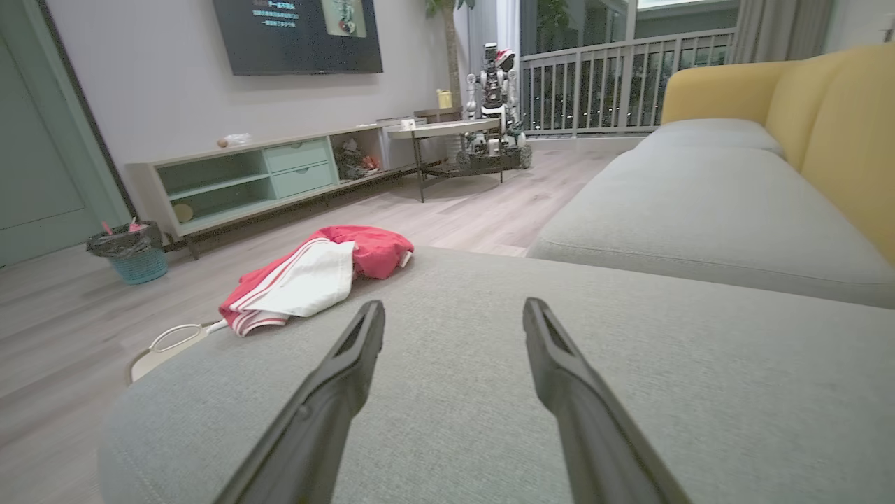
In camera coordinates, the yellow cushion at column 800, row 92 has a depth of 138.2 cm.
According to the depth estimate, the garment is 43.4 cm from the camera.
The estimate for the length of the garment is 24.4 cm.
